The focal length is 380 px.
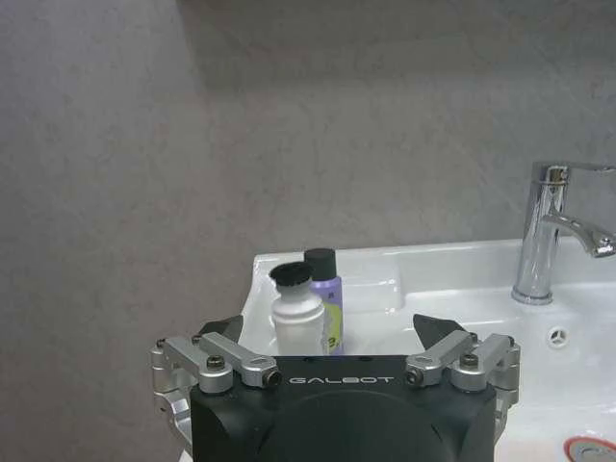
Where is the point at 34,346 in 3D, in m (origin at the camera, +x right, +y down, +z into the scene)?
(-0.472, 0.189, 0.643)

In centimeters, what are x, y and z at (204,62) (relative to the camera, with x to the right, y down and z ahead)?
(-14.7, -24.4, 52.6)

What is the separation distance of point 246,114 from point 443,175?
11.88 inches

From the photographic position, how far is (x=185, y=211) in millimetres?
580

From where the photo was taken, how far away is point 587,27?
51.0 cm

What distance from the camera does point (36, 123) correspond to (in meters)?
0.551

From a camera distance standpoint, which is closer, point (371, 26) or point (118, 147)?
point (371, 26)

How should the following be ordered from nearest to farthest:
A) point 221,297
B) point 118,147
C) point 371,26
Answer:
point 371,26
point 118,147
point 221,297

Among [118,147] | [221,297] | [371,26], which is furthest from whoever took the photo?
[221,297]

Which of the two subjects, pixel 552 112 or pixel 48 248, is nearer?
pixel 552 112

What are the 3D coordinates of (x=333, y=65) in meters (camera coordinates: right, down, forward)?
(0.034, -0.237, 0.525)

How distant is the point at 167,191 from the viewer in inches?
22.54

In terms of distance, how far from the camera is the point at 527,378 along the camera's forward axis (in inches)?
19.12

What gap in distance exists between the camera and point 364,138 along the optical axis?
0.549 meters

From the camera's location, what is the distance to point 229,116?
54.4cm

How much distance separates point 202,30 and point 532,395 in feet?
2.151

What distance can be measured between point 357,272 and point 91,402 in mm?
532

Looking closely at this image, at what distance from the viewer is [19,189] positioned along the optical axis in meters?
0.576

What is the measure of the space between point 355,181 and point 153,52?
339mm

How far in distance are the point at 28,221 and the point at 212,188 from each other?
299mm

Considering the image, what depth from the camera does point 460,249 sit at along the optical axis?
1.863 feet

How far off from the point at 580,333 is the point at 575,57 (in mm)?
376

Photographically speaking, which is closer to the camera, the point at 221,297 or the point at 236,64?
the point at 236,64
